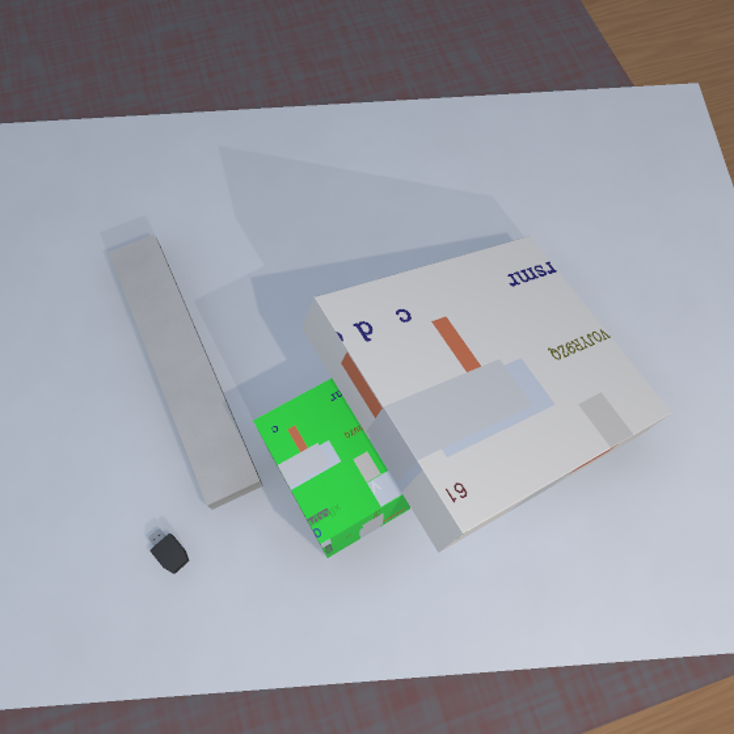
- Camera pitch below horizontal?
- 68 deg
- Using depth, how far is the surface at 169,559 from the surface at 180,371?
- 11 centimetres
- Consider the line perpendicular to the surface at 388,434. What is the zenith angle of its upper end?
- 68 deg
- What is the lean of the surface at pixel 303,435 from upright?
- 90 deg
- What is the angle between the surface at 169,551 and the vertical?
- 89 deg
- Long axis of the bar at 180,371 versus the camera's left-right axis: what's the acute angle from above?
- 64 deg
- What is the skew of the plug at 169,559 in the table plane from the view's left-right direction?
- 47 deg
